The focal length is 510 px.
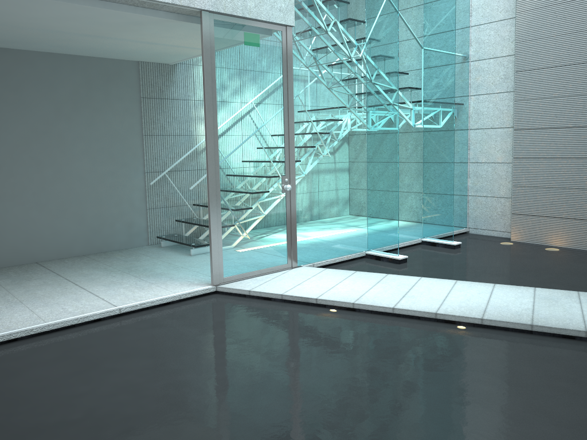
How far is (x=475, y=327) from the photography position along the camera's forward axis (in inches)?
120

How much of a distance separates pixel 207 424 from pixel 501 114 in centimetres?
507

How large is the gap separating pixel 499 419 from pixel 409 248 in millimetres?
3433

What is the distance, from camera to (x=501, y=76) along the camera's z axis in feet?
19.1

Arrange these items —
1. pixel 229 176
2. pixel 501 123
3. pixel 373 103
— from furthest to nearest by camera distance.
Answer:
pixel 501 123 → pixel 373 103 → pixel 229 176

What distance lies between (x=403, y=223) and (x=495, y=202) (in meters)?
1.36

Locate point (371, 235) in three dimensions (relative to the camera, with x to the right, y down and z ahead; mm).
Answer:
(767, 330, 5017)

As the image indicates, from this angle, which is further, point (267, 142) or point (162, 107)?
point (162, 107)

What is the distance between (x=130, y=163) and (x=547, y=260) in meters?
4.28

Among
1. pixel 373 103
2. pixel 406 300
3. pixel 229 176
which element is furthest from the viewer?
pixel 373 103

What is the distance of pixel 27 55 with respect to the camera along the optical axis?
4.73 metres

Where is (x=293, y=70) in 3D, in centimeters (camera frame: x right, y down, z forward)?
(0, -112, 428)

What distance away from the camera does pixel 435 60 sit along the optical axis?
5.36 metres

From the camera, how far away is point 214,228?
3859 millimetres

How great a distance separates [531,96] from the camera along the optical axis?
5411 millimetres

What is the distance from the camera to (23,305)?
11.5 ft

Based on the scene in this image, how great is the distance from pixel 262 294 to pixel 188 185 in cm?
258

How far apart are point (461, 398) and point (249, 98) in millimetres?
2681

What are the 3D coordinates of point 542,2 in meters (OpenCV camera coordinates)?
(2.57, -2.07, 5.25)

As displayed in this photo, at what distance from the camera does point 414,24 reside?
17.5 ft

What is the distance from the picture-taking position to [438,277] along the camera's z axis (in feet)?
13.8

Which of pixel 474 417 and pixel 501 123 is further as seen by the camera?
pixel 501 123

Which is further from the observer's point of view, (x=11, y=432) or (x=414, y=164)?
(x=414, y=164)
